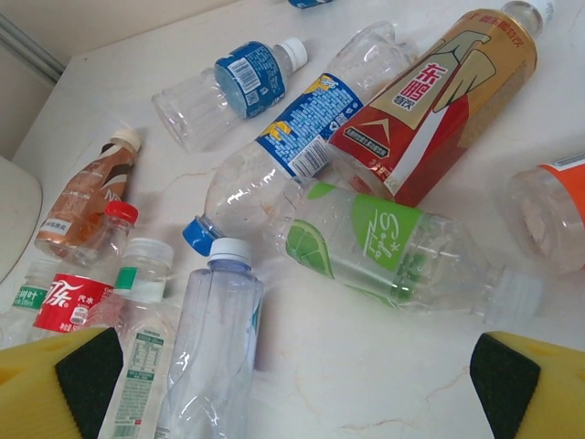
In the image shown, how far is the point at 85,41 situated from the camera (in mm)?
637

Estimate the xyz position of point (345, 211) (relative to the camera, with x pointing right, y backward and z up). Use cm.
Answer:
(3.3, -21.9, 0.5)

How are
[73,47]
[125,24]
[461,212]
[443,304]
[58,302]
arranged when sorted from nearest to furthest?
[443,304] < [461,212] < [58,302] < [125,24] < [73,47]

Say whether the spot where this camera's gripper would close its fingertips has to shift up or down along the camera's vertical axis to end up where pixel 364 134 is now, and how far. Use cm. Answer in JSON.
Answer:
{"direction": "up", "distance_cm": 8.7}

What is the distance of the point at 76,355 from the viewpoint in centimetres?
7.7

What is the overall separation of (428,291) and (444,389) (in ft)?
0.220

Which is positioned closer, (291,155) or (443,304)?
(443,304)

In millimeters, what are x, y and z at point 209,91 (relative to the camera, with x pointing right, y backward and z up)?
(-77, -338, 121)

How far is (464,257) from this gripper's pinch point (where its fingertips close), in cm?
13.0

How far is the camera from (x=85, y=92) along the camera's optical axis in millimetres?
590

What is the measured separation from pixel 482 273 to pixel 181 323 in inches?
7.45

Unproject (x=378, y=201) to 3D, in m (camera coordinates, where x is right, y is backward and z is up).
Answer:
(0.053, -0.216, 0.011)

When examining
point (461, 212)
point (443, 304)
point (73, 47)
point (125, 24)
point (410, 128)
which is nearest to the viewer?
point (443, 304)

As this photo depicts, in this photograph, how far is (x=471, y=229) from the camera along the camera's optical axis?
23.9 centimetres

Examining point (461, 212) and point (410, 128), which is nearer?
point (410, 128)

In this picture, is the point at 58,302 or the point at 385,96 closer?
the point at 385,96

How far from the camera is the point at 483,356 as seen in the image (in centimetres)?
8.9

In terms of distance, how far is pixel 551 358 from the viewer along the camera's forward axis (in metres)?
0.075

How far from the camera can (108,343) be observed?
0.090 metres

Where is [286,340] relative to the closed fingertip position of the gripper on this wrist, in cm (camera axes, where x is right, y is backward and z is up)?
(-0.4, -16.5, -5.4)

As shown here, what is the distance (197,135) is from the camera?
1.138ft

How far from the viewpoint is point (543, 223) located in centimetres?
18.4

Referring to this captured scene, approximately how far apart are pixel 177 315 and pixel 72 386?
240 millimetres

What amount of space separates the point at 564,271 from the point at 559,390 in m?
0.155

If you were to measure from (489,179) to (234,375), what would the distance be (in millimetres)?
219

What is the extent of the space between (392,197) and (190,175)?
237mm

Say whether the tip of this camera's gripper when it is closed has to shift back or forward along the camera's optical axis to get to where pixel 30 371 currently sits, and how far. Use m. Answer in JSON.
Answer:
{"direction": "back", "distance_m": 0.026}
